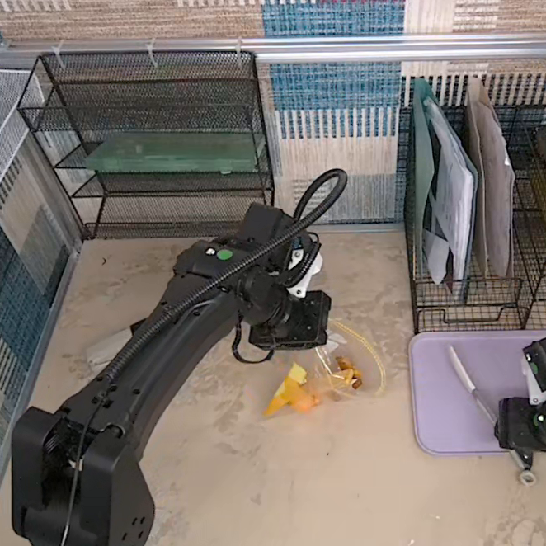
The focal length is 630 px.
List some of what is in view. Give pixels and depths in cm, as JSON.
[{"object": "white paper sheets", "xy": [458, 192], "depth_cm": 90.3}, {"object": "green folder", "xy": [422, 110], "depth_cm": 100.7}, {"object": "brown envelope folder", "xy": [491, 126], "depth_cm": 94.2}, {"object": "black wire shelf rack", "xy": [138, 138], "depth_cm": 108.4}]
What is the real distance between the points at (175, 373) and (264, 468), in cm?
44.3
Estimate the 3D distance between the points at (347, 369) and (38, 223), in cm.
65.0
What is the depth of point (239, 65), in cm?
95.5
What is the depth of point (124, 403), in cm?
49.2
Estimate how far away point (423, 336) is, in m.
1.064
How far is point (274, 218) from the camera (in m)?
0.685
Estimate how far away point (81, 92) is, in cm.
104.2
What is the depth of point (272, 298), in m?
0.703
